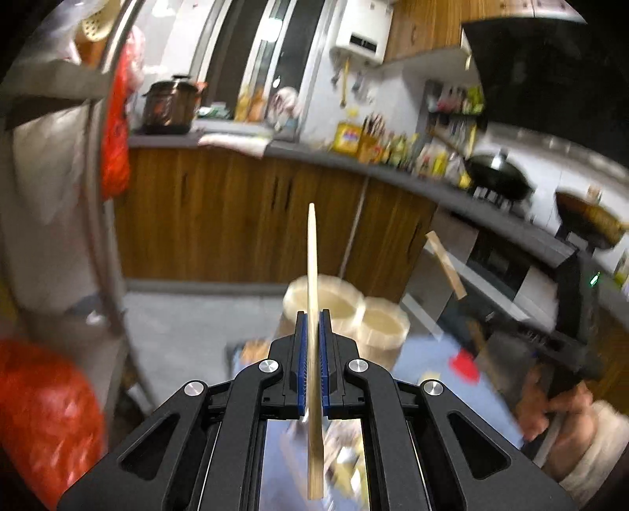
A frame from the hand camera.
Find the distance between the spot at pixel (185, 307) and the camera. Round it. It's about 42 in away.
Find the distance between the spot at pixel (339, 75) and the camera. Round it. It's about 51 in away.
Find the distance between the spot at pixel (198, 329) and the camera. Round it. It's about 38 in away.
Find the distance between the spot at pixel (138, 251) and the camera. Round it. It's about 37 in away.
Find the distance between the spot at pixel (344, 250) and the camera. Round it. It's about 51 in away.
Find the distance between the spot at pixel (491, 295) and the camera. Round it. It's about 19 in away.
